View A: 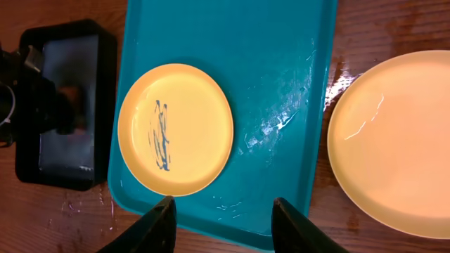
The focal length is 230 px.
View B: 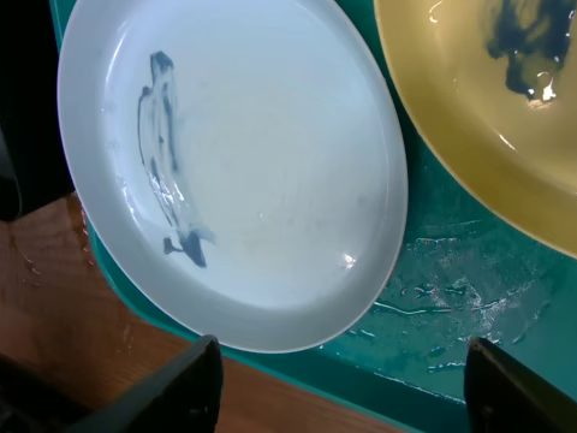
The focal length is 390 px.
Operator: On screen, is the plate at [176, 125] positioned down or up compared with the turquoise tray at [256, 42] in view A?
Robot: Down
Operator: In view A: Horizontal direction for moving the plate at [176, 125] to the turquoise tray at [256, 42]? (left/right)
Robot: Right
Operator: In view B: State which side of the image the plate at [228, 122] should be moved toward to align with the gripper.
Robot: Right
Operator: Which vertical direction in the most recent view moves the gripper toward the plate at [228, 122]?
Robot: Up
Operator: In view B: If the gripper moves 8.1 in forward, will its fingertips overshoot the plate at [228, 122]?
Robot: Yes
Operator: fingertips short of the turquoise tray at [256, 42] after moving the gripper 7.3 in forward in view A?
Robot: Yes
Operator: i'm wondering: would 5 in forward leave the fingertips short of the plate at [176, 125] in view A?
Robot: Yes
